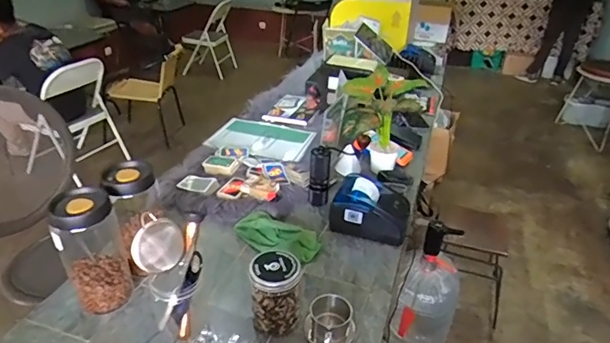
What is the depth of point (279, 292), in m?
0.75
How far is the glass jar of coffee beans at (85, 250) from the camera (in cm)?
81.3
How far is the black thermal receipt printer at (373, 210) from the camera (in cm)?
105.2
